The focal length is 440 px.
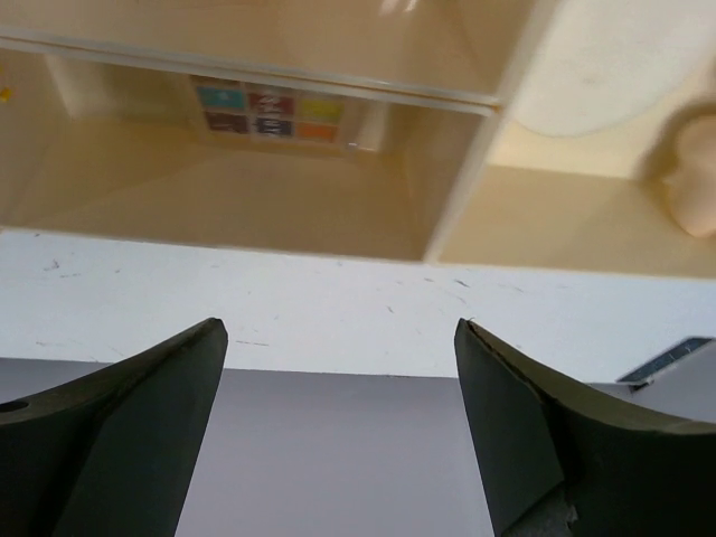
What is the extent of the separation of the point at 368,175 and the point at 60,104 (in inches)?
5.34

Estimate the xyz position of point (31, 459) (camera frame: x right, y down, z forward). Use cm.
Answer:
(-4.5, 2.6, 6.0)

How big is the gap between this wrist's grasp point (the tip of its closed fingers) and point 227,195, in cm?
7.7

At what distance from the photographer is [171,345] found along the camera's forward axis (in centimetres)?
11.2

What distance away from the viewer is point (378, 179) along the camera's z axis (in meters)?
0.20

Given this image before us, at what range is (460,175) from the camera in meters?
0.14

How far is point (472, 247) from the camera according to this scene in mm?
189

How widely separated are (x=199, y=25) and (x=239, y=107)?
0.06m

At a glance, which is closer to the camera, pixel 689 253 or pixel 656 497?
pixel 656 497

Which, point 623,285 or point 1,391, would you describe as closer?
point 623,285

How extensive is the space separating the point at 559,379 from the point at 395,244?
0.333ft

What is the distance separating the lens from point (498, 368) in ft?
0.34

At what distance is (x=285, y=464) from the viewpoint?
424mm

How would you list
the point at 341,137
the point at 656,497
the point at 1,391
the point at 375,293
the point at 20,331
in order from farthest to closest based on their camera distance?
1. the point at 1,391
2. the point at 20,331
3. the point at 375,293
4. the point at 341,137
5. the point at 656,497

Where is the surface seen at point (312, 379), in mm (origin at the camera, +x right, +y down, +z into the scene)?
(-49, 112, 470)

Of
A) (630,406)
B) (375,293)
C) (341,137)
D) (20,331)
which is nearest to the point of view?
(630,406)

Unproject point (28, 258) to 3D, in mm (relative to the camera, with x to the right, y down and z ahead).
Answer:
(-213, -10, 280)

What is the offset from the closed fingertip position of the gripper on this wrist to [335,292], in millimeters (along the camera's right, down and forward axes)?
(-11, -4, 175)

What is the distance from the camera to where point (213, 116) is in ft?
0.59

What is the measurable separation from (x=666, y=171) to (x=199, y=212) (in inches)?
9.45

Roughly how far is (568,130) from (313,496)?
37.6 centimetres

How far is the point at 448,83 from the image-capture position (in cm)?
12.2

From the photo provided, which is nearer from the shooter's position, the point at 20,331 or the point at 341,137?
the point at 341,137

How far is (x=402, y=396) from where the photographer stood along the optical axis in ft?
1.58

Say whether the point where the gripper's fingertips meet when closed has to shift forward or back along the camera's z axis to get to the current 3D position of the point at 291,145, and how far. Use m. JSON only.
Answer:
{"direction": "forward", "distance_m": 0.051}

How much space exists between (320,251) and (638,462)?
0.14 meters

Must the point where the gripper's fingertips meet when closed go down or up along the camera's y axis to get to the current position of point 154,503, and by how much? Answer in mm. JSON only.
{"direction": "down", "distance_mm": 34}
